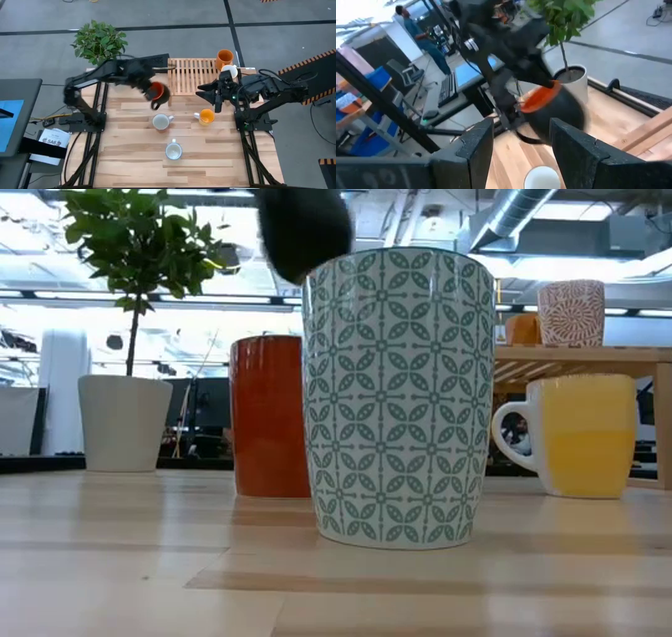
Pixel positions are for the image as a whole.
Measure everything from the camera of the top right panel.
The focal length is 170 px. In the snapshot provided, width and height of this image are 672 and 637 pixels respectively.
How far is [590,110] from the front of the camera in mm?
666

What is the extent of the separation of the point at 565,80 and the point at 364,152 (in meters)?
2.806

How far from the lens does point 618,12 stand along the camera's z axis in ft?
10.942

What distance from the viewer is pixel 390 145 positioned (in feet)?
8.030

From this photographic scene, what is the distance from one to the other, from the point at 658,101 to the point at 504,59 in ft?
3.194

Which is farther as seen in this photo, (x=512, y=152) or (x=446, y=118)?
(x=446, y=118)

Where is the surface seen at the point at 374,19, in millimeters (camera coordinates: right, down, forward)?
(-3410, -1955, 4338)

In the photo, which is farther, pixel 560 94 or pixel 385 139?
pixel 385 139

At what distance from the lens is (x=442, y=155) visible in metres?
0.061

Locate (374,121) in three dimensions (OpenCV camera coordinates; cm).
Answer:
(-164.6, 33.1, 209.4)

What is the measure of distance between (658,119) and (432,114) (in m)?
1.096

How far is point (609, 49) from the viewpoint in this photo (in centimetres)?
258.8

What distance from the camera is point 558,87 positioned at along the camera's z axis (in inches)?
12.16

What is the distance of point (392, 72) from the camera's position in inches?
167.54

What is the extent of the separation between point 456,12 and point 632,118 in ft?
2.006

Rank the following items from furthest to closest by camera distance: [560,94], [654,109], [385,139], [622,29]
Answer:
[622,29], [385,139], [654,109], [560,94]

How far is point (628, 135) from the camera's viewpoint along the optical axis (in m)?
0.352
